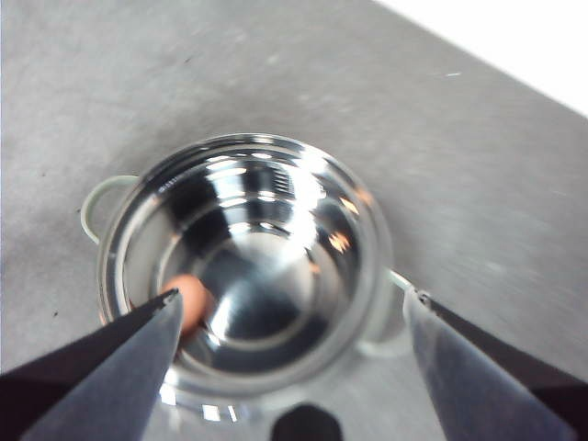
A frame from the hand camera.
Query: does the reddish-brown egg fall within 0.1m of gripper tips
Write 1 for yes and 0 for no.
Result: 0
